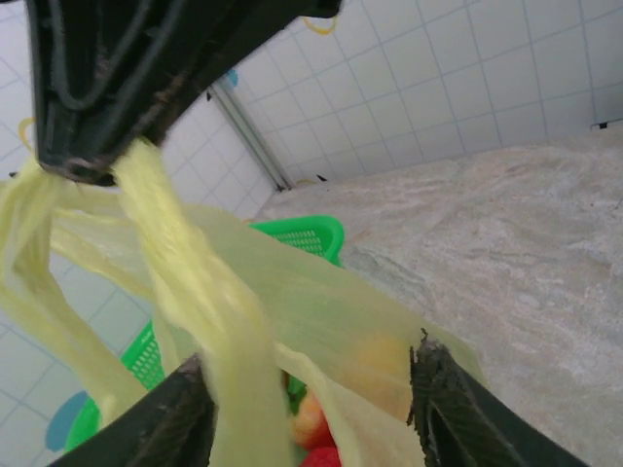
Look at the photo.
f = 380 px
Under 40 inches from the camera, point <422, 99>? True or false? true
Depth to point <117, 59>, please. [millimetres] Approximately 71 millimetres.
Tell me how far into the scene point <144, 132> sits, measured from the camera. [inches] About 3.2 inches from the camera.
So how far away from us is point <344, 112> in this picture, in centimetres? Its depth is about 76.4 centimetres.
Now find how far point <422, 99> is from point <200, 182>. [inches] Roughly 18.4 inches.
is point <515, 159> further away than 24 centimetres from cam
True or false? true
